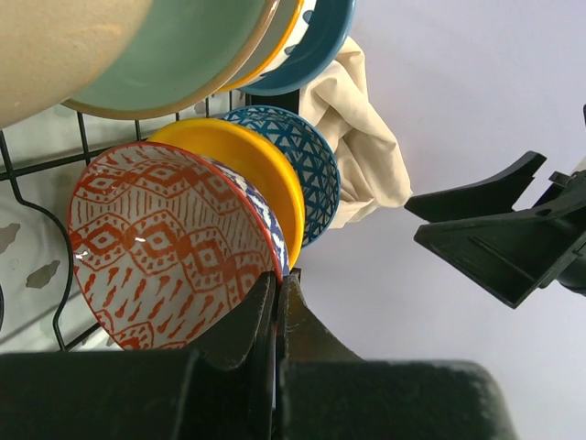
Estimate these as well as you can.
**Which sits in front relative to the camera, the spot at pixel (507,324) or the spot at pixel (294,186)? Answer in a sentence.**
The spot at pixel (294,186) is closer.

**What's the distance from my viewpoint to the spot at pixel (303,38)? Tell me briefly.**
Approximately 228 mm.

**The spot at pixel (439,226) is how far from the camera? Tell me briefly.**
Somewhere near 251 mm.

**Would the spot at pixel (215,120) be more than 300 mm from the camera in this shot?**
No

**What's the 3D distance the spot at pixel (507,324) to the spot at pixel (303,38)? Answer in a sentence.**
I get 543 mm.

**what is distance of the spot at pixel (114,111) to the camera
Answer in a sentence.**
The spot at pixel (114,111) sits about 122 mm away.

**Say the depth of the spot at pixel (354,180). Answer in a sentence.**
I'd estimate 453 mm.

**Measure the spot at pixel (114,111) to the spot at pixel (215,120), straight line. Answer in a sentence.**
It's about 69 mm.

